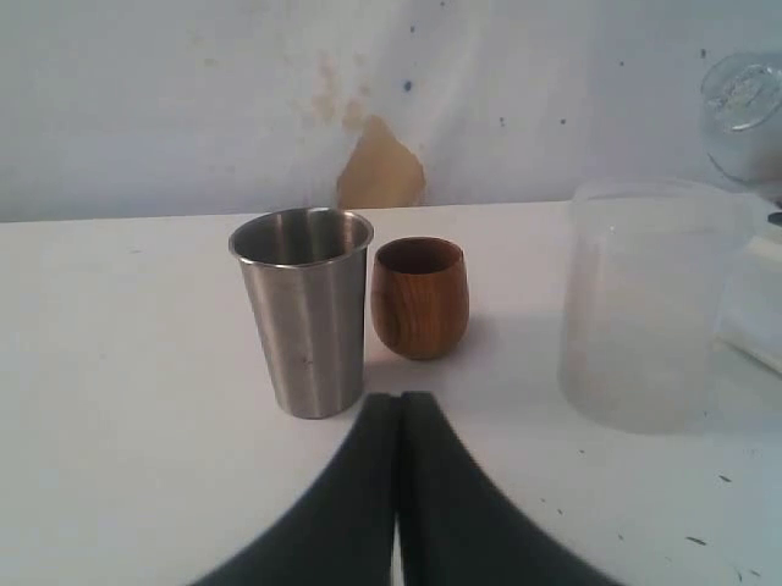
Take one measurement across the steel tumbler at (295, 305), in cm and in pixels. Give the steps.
Actual span ~ 13.9 cm
Endpoints: (288, 412), (303, 208)
Span in the image = sqrt((303 - 288)**2 + (412 - 208)**2) = 205 px
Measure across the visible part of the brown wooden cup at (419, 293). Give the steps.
Actual span ~ 9.5 cm
Endpoints: (419, 237), (419, 360)
Span in the image = 360 - 237 = 123 px
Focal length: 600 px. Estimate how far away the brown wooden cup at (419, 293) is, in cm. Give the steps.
Distance from the camera = focal length * actual span / span in the image = 600 * 9.5 / 123 = 46.3 cm
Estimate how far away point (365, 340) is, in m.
0.491
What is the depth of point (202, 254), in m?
0.642
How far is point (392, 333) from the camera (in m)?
0.455
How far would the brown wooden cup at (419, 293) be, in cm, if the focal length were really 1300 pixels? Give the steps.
Distance from the camera = focal length * actual span / span in the image = 1300 * 9.5 / 123 = 100.4 cm
